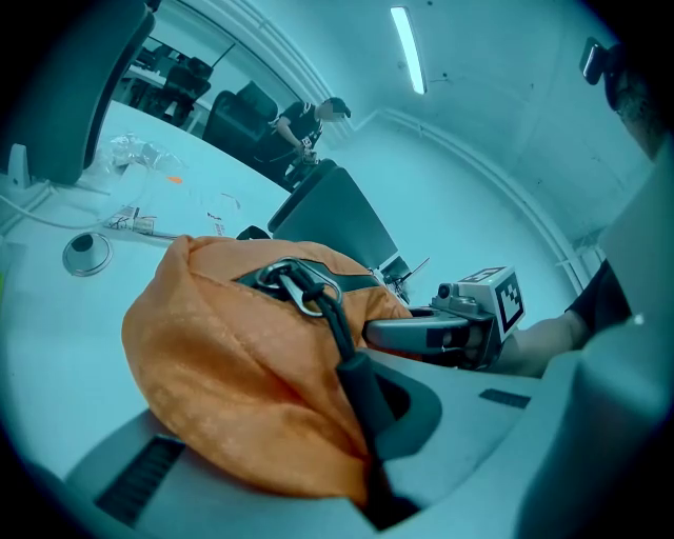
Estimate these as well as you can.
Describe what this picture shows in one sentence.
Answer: A fisheye view of an office shows an orange fabric bag with a zipper held up close over a white desk, with a hand-held gripper bearing a black-and-white marker beside it and a person in a dark cap in the background.
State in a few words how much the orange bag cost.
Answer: Can't tell from the photo.
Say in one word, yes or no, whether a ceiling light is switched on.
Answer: Yes
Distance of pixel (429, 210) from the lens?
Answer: 2.00 metres
